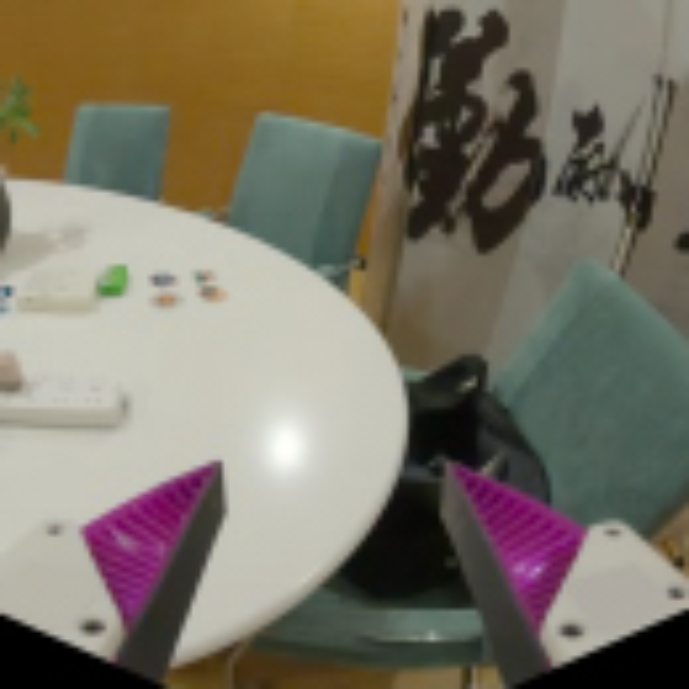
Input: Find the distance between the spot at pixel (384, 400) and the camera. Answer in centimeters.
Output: 63.3 centimeters, roughly.
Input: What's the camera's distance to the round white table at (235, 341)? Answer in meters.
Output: 0.693 meters or so.
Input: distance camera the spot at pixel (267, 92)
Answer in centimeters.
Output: 237.5 centimeters, roughly.
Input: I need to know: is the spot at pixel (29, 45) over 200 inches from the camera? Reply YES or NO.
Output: NO
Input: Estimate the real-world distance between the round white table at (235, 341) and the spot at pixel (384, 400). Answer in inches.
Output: My estimate is 9.5 inches.
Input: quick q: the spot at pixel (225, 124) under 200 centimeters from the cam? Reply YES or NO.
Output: NO
